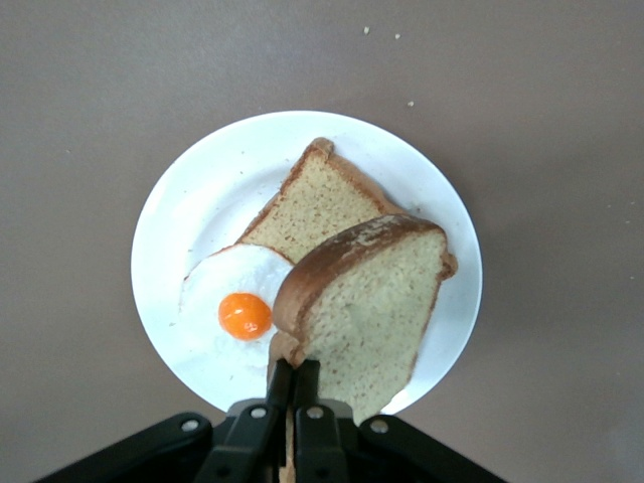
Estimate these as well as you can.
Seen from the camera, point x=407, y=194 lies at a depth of 235 mm.
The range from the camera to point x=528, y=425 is 317 mm.
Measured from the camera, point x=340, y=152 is 227 mm away.
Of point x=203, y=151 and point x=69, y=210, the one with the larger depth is point x=69, y=210.
